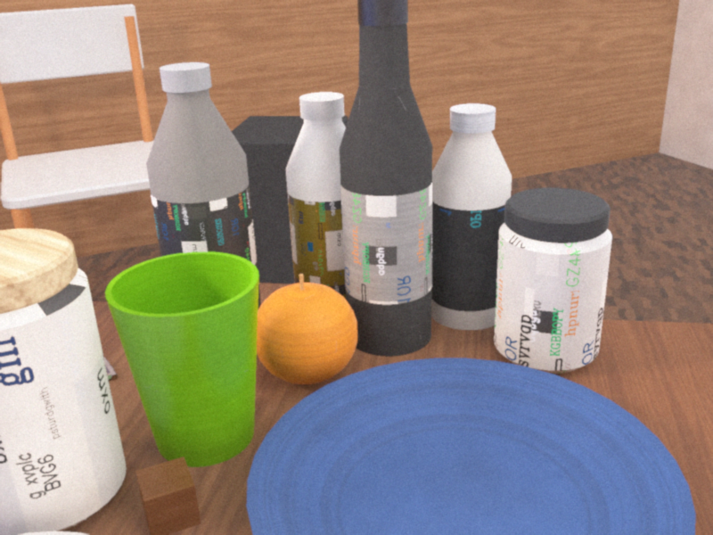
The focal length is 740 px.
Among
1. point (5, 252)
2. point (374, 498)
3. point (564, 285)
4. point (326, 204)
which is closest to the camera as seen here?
point (5, 252)

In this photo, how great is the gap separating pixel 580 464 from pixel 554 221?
0.453 ft

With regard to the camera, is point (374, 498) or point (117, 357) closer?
point (374, 498)

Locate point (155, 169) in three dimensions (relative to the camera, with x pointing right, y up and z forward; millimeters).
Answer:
(-124, 60, 456)

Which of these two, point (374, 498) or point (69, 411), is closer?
point (69, 411)

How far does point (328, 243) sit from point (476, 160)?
11.7 centimetres

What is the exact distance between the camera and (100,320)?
0.568 metres

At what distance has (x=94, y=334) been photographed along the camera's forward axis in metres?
0.355

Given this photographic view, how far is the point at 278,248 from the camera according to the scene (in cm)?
200.1

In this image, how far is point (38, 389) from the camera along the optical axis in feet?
1.074

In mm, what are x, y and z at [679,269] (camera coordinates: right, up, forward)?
(1026, -7, 2341)

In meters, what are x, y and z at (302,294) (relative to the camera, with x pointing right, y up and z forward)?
(-0.033, -0.017, 0.455)

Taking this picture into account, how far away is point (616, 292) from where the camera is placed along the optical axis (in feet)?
7.269

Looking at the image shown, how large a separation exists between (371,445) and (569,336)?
145mm

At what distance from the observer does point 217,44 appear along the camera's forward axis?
8.326 feet

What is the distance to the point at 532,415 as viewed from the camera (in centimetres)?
41.7

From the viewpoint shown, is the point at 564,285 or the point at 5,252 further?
the point at 564,285

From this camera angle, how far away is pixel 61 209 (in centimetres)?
253.3

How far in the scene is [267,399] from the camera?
1.516 feet

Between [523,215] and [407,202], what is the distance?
0.233 ft

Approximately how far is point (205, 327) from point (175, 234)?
0.126 m

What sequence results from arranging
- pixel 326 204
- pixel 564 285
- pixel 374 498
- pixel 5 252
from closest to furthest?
1. pixel 5 252
2. pixel 374 498
3. pixel 564 285
4. pixel 326 204

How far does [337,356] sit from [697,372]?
0.232 meters
